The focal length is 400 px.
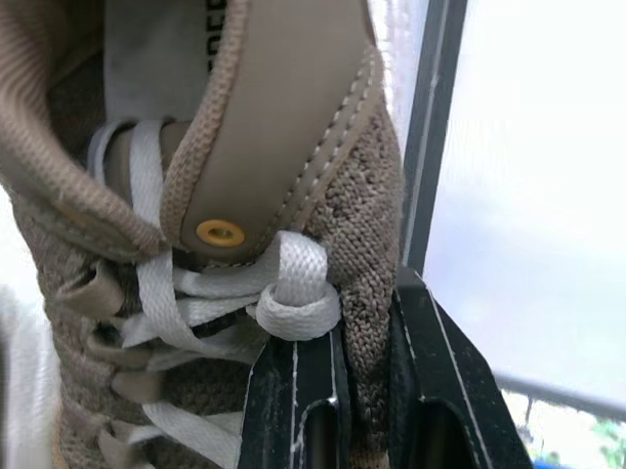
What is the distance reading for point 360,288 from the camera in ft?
0.23

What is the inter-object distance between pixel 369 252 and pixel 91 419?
7.7 cm

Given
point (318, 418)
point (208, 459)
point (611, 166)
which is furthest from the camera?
point (611, 166)

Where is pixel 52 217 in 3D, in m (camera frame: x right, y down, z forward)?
(-0.044, -0.003, 0.068)

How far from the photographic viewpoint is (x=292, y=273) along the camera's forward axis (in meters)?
0.06

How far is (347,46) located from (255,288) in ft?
0.14

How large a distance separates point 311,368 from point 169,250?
33 mm

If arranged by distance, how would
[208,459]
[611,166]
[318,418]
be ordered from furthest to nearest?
1. [611,166]
2. [208,459]
3. [318,418]

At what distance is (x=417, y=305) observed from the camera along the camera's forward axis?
0.07 metres

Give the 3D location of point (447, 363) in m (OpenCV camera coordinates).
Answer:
(0.021, 0.021, 0.064)

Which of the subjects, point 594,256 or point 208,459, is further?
point 594,256

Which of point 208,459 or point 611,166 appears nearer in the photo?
point 208,459

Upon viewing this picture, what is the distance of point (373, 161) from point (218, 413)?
66mm

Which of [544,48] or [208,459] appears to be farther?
[544,48]

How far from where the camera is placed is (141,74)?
0.296 ft

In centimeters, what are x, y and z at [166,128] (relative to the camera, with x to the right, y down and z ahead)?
(-2.8, -2.0, 7.5)

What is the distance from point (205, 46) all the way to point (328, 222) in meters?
0.06

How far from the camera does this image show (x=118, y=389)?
0.281 ft

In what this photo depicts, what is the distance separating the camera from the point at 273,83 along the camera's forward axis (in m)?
0.06

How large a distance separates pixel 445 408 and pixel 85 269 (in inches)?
2.66

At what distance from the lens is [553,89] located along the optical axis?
639 millimetres

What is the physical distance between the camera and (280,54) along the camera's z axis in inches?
2.38

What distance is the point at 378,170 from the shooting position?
67mm
